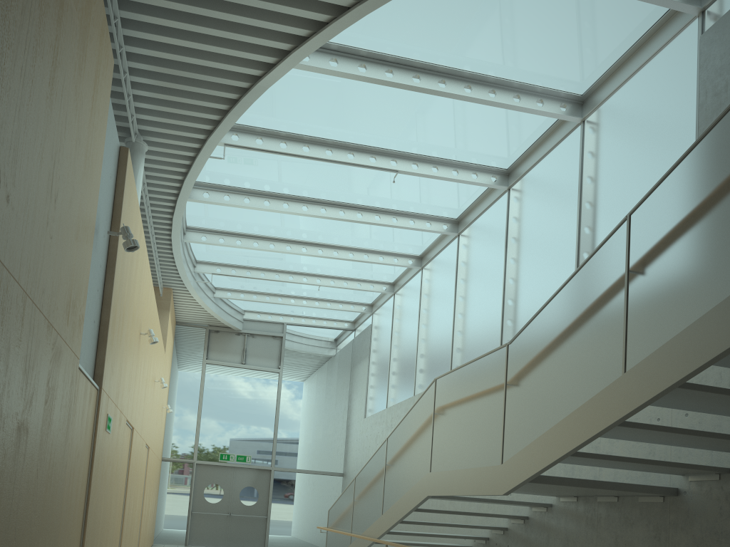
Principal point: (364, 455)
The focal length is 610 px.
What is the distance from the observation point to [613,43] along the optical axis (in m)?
6.08

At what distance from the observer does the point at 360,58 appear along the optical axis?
6.29m

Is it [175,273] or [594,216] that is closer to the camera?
[594,216]

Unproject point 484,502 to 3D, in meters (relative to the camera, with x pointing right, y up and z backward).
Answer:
(1.34, -0.54, -6.81)

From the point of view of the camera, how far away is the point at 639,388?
134 inches

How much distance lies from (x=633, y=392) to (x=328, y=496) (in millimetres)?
13193

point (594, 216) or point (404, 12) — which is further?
point (594, 216)

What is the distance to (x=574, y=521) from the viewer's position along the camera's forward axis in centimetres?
643

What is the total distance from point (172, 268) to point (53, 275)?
9.14m

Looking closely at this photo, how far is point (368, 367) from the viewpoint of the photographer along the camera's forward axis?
49.5ft

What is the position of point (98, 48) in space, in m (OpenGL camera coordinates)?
(-1.58, 2.40, -3.57)

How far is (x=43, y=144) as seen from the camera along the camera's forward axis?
268cm

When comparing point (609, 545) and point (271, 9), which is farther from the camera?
point (609, 545)

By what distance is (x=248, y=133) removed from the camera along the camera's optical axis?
7661 mm

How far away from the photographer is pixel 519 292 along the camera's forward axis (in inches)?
319

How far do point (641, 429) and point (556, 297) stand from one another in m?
1.16

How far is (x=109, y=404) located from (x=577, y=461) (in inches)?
157

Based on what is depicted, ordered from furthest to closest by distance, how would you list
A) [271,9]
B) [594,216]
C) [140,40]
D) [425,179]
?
[425,179]
[594,216]
[140,40]
[271,9]

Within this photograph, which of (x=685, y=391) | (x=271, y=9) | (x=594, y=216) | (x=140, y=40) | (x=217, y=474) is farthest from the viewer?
(x=217, y=474)

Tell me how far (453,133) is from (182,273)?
600 cm

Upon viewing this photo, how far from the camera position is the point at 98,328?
16.2ft

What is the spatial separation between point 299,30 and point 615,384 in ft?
13.8

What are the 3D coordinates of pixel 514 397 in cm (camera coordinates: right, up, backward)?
(118, 45, -479)
